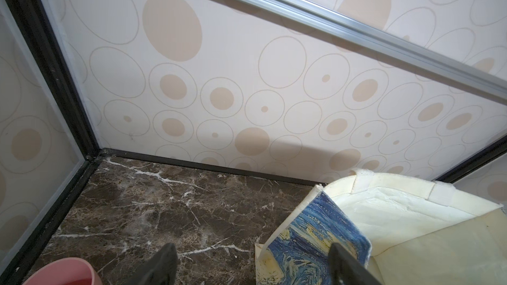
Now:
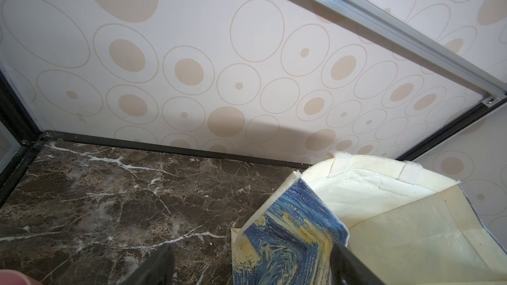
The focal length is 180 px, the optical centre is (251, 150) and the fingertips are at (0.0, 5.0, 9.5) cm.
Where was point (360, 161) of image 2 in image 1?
[384, 179]
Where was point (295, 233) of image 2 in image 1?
[319, 246]
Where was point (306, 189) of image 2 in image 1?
[328, 202]
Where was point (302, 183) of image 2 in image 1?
[325, 196]
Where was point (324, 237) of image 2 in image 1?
[349, 250]
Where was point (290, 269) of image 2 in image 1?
[314, 283]
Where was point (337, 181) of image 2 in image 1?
[361, 199]
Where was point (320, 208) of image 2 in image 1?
[343, 220]
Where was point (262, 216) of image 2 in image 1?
[286, 229]
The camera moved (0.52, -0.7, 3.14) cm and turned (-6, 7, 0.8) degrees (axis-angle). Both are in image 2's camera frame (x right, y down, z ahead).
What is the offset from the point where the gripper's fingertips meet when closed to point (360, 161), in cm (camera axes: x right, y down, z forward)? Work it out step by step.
In image 1: (384, 179)
Lens distortion: small
Corrected for the turn = (384, 179) rotated by (6, -7, -0.8) degrees = (352, 157)
Shift in x = 352 - 360 = -8 px, too small to triangulate
Depth ≈ 27.8 cm
Right of the camera = (x - centre x) * depth / focal length = (360 - 251) * 27.8 / 180 = 16.8 cm
Down from the camera = (y - centre y) * depth / focal length = (161 - 150) * 27.8 / 180 = 1.7 cm
From the fingertips = (right, down, depth) - fingertips = (16.8, 1.7, 27.8) - (0.0, 5.0, 9.5) = (16.8, -3.3, 18.3) cm
Would closing now pinch that exact spot? no
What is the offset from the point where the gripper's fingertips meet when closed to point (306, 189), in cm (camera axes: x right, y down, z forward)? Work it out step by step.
In image 1: (328, 202)
Lens distortion: small, but non-square pixels can throw off triangulation
Depth ≈ 19.7 cm
Right of the camera ≈ 6.0 cm
Down from the camera ≈ 4.0 cm
From the fingertips = (right, down, depth) - fingertips = (6.0, 4.0, 19.7) - (0.0, 5.0, 9.5) = (6.0, -1.0, 10.2) cm
Would closing now pinch that exact spot? no
